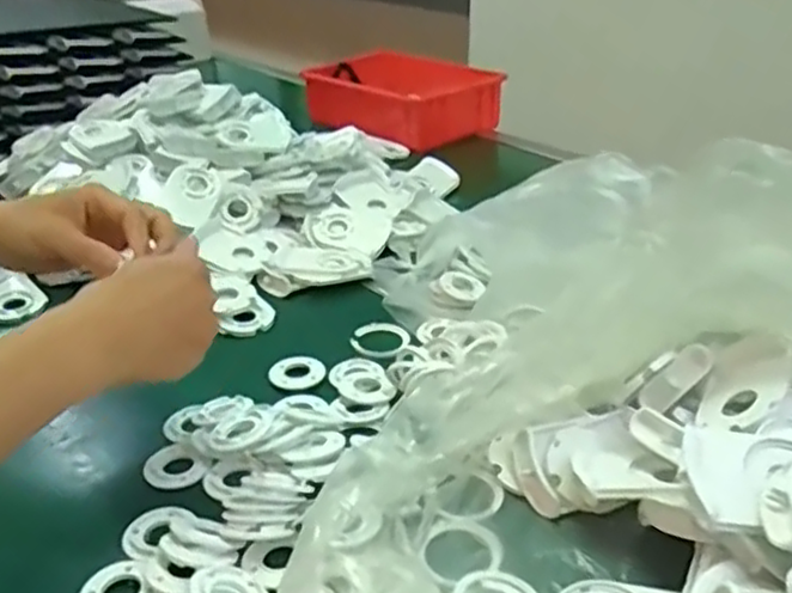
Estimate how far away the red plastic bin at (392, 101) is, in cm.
124.0
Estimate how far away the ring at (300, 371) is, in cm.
62.1
